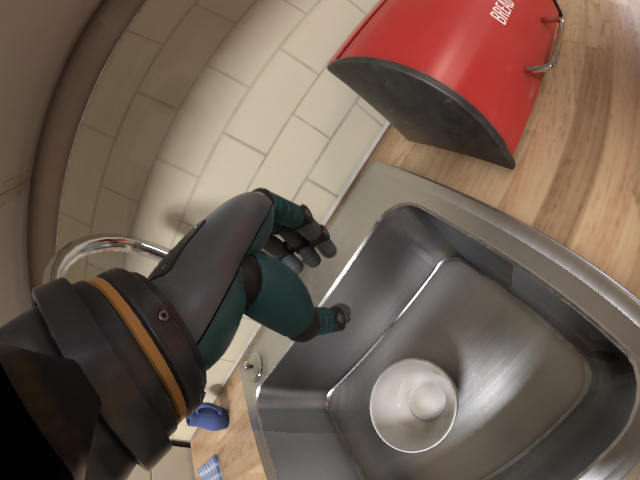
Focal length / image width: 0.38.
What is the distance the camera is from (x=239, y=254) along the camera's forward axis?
0.309 ft

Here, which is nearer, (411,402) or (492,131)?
(492,131)

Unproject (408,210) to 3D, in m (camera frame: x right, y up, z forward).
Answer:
(0.119, 0.040, 0.316)

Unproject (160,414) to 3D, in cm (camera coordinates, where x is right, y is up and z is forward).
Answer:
(-4.1, -4.5, 4.3)

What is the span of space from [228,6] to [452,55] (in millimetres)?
302

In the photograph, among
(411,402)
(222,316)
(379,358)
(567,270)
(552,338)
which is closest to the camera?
(222,316)

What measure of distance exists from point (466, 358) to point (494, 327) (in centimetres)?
6.5

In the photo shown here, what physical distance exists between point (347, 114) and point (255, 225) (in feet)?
1.068

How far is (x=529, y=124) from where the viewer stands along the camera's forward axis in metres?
0.182

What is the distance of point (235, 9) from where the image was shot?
22.4 cm

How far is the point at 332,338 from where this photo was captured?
16.20 inches

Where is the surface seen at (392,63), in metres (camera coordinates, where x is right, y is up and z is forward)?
(0.065, 0.159, 0.176)

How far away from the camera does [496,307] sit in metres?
0.298

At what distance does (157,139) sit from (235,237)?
299mm

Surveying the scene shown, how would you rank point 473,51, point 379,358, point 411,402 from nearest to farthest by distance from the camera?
point 473,51 → point 411,402 → point 379,358

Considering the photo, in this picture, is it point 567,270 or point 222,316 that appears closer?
point 222,316

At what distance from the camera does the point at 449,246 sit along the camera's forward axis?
0.363m

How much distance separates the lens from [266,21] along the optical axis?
24.9cm

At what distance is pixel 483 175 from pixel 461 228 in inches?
2.65

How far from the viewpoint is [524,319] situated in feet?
0.834

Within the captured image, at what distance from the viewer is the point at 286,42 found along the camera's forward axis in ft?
0.902

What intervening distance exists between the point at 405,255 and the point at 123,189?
45.4 centimetres

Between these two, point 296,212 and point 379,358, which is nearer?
point 296,212
